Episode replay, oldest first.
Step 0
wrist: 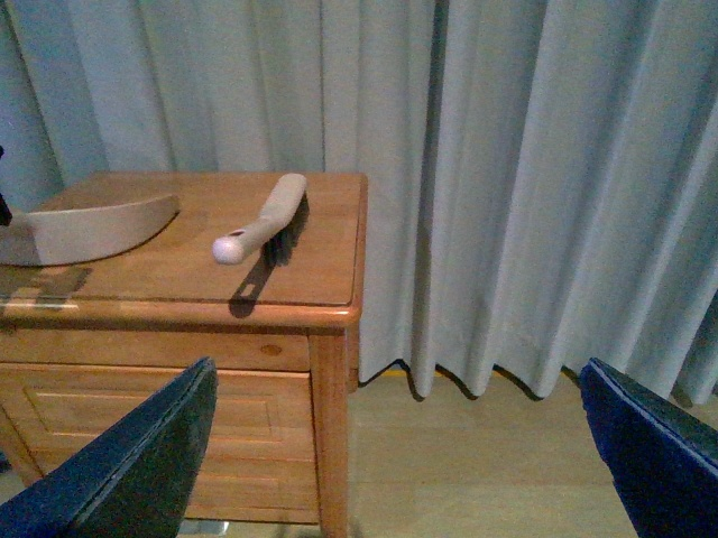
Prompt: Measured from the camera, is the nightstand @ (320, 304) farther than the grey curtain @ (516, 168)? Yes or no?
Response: No

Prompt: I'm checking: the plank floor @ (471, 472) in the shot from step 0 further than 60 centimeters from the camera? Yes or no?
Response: Yes

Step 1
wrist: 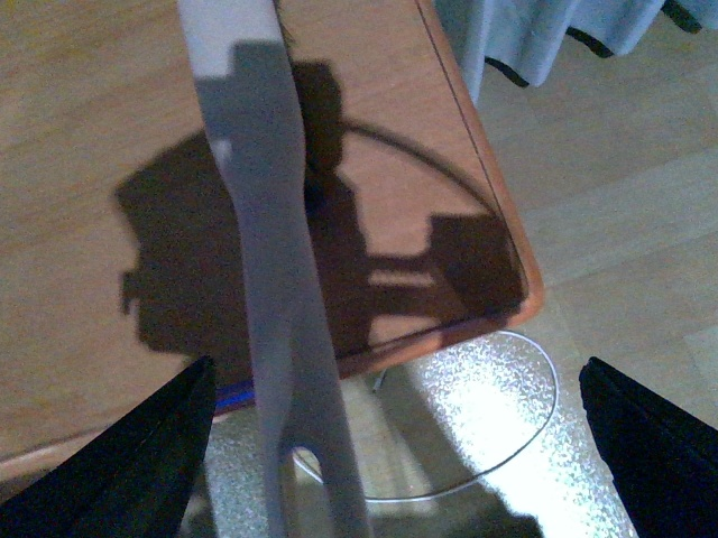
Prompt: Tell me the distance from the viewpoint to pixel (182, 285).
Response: 21.9 centimeters

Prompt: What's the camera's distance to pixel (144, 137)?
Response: 23.6 centimeters

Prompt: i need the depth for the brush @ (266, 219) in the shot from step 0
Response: 44.0 centimeters

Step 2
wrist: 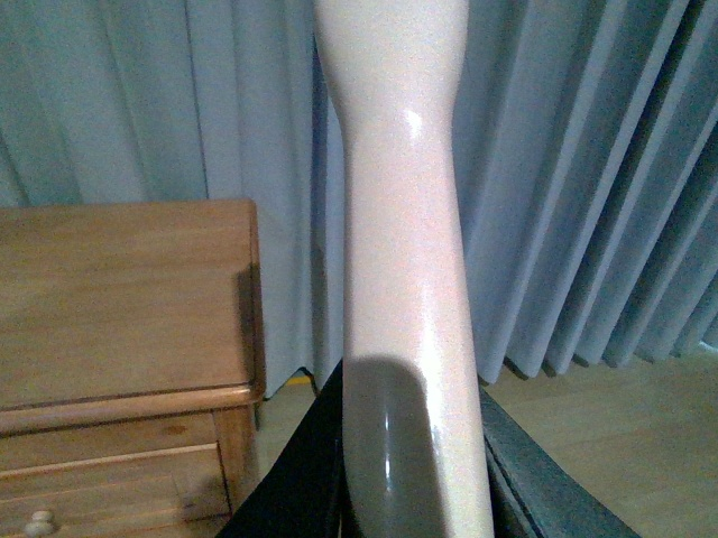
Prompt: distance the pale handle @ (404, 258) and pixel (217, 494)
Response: 56.4 centimeters

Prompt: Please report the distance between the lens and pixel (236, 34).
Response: 62.4 centimeters

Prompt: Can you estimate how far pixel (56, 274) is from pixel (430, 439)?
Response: 63.0 centimeters

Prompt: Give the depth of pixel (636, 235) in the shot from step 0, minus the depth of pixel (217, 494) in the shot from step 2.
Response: 30.9 centimeters

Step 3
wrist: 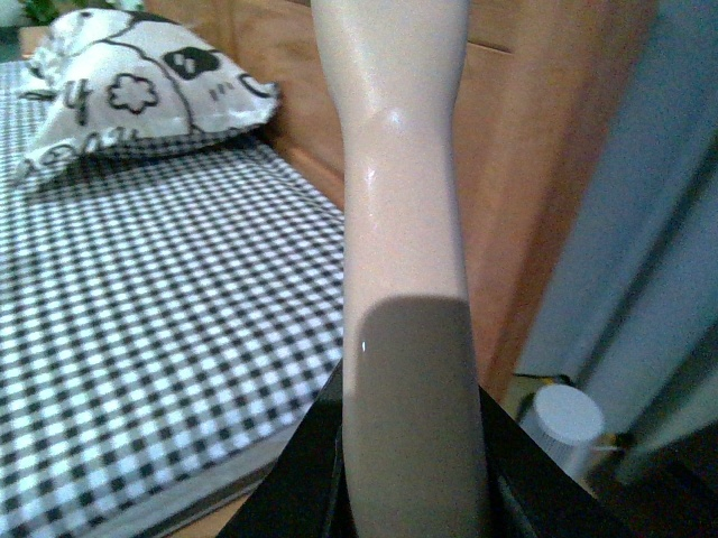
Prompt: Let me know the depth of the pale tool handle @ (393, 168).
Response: 8.6 centimeters

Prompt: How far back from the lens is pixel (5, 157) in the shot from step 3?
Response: 77.9 centimeters

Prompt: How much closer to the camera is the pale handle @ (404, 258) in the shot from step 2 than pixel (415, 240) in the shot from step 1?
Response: 12.7 centimeters

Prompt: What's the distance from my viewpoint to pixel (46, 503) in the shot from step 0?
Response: 6.0 centimeters

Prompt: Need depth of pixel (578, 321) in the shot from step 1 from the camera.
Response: 72.7 centimeters

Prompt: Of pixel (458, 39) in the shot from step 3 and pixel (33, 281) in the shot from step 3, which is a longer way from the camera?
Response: Pixel (33, 281) in the shot from step 3

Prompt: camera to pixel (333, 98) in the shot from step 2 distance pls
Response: 10.1 centimeters

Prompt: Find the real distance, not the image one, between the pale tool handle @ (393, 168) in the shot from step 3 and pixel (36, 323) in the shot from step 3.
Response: 50.4 centimeters

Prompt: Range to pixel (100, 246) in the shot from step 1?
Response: 23.0 centimeters

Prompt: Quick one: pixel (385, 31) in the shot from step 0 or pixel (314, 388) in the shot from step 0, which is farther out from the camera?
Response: Pixel (385, 31) in the shot from step 0

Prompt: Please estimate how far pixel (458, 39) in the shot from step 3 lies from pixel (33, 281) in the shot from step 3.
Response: 56.4 centimeters

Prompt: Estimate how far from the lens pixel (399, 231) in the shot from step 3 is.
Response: 8.1 centimeters

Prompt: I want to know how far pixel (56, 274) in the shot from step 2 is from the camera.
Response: 55.9 centimeters

